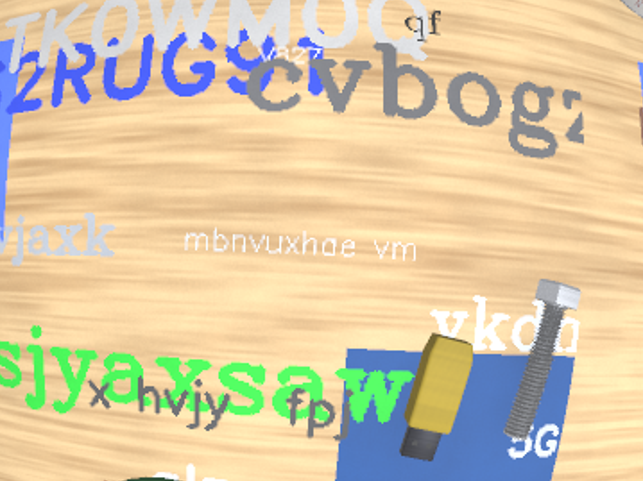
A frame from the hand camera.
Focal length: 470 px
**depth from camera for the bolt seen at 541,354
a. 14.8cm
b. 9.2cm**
a

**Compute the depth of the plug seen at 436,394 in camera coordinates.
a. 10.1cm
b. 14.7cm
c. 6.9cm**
b

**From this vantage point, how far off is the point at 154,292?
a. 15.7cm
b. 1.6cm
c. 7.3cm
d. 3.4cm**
a

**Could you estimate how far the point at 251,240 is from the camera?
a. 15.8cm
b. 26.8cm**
a

